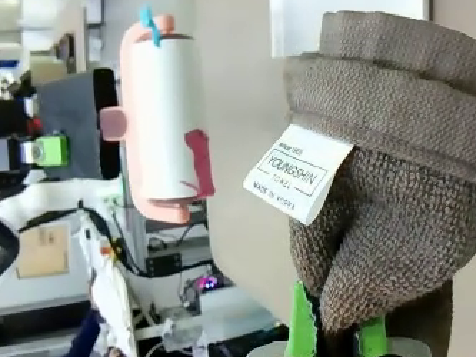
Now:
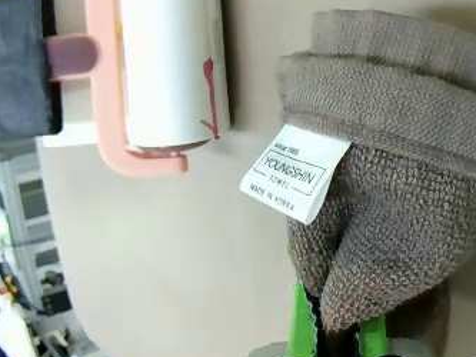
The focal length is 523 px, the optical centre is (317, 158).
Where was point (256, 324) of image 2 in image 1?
hidden
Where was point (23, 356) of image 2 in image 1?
[117, 315]
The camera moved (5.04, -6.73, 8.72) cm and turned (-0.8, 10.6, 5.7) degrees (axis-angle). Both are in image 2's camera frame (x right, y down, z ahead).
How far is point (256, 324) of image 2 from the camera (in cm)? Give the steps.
In image 1: hidden, so can't triangulate
Estimated depth: about 32.7 cm
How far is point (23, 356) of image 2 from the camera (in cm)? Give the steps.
In image 1: (117, 315)
Lens distortion: too large to triangulate
Estimated depth: about 178.0 cm
